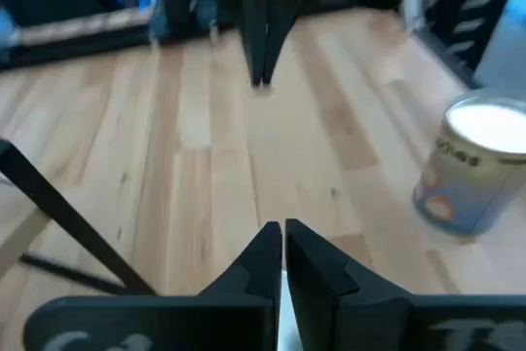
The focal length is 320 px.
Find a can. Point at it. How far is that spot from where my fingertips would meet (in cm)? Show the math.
Where the fingertips would meet: at (280, 233), depth ≈ 11.0 cm
Can: at (496, 141), depth ≈ 20.1 cm
Ahead = object depth − fingertip depth = 20.1 − 11.0 = 9.1 cm
Right of the fingertips ≈ 14.8 cm
Down from the fingertips ≈ -4.3 cm
Straight-line distance = √(ahead² + right² + down²) = √(9.1² + 14.8² + (-4.3)²) = 17.9 cm
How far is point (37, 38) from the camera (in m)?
0.643
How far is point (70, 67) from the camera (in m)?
0.565
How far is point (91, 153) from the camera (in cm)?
40.2
